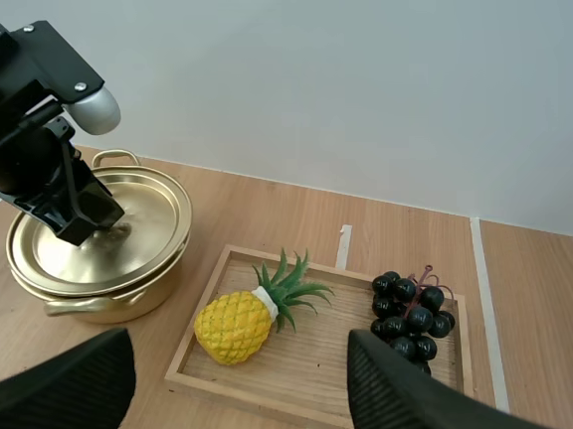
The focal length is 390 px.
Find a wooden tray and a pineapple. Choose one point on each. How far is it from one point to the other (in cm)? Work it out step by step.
Wooden tray: pixel (293, 381), depth: about 34.7 cm
Pineapple: pixel (234, 325), depth: about 31.9 cm
Gap across the image: about 7.6 cm
Depth gap = 34.7 - 31.9 = 2.8 cm
Distance = sqrt(gap across the image^2 + depth gap^2) = sqrt(7.6^2 + 2.8^2) = 8.1 cm
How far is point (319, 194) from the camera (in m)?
0.53
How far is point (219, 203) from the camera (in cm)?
51.0
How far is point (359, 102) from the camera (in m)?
0.43
